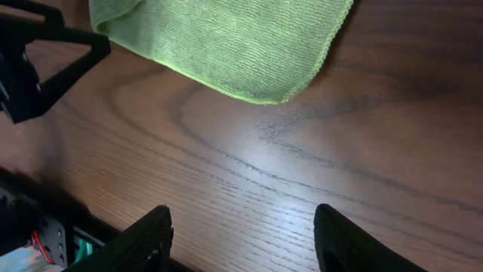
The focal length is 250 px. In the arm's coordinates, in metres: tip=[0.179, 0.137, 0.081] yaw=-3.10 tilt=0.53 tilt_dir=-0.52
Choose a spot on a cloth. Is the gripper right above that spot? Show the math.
Cloth: pixel (247, 45)
Spot straight below the gripper: (298, 165)
Error right in the image ≈ -0.041 m
Error up in the image ≈ 0.087 m
Image right, in the arm's axes = (cos(yaw), sin(yaw)) = (cos(-3.10), sin(-3.10)) = (-0.999, -0.042)
Image up, in the arm's axes = (-sin(yaw), cos(yaw)) = (0.042, -0.999)
Move = error right × image right + error up × image up = -0.041 × (-0.999, -0.042) + 0.087 × (0.042, -0.999) = (0.045, -0.085) m
Goal = tip + move = (0.179, 0.137) + (0.045, -0.085) = (0.224, 0.052) m
Length of the move = √(0.045² + (-0.085)²) = 0.096 m
Lined up (within 0.02 m)? 0.096 ≥ 0.02, so no
